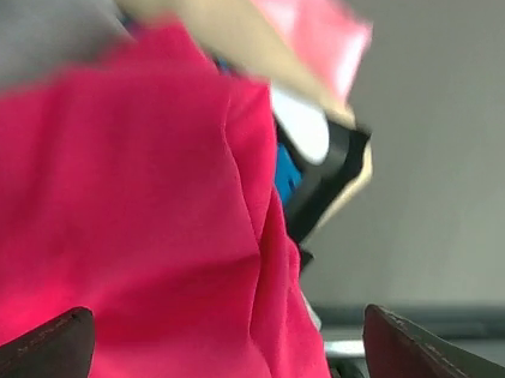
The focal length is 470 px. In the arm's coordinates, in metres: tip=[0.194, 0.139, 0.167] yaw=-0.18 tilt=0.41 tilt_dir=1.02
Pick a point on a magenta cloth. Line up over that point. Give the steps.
Magenta cloth: pixel (106, 189)
Spot straight below the gripper: (223, 308)
Gap right in the image ~ -0.034 m
Gap up in the image ~ 0.038 m
Image right, in the arm's axes = (cos(yaw), sin(yaw)) = (cos(-0.18), sin(-0.18)) = (0.984, -0.179)
Image up, in the arm's axes = (-sin(yaw), cos(yaw)) = (0.179, 0.984)
Move = gap right * image right + gap up * image up = -0.034 * (0.984, -0.179) + 0.038 * (0.179, 0.984) = (-0.027, 0.043) m
Goal = tip + move = (0.194, 0.139) + (-0.027, 0.043) = (0.167, 0.182) m
Distance to move = sqrt((-0.027)**2 + 0.043**2) = 0.051 m
Already lined up (within 0.02 m)? 0.051 >= 0.02, so no
